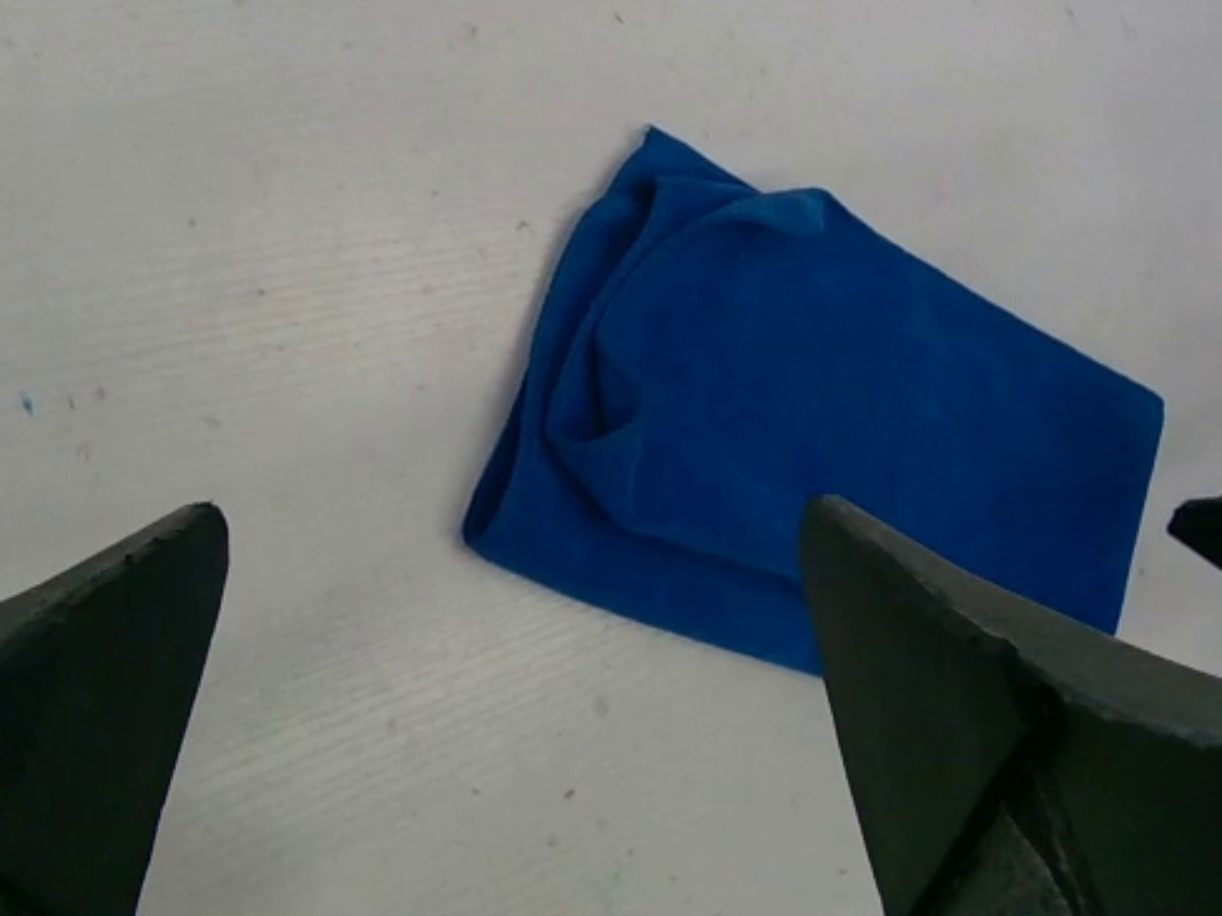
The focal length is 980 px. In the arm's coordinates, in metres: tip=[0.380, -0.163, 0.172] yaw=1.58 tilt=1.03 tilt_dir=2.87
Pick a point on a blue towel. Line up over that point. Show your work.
Blue towel: pixel (743, 357)
Spot straight below the gripper: (311, 493)
Error right in the image ≈ 0.152 m
Error up in the image ≈ 0.049 m
Image right, in the arm's axes = (cos(yaw), sin(yaw)) = (cos(1.58), sin(1.58)) = (-0.009, 1.000)
Image up, in the arm's axes = (-sin(yaw), cos(yaw)) = (-1.000, -0.009)
Move = error right · image right + error up · image up = 0.152 · (-0.009, 1.000) + 0.049 · (-1.000, -0.009) = (-0.050, 0.152) m
New position = tip + move = (0.380, -0.163) + (-0.050, 0.152) = (0.330, -0.011) m
Distance to move = √((-0.050)² + 0.152²) = 0.160 m
Lined up before the move (within 0.02 m)? 0.160 ≥ 0.02, so no
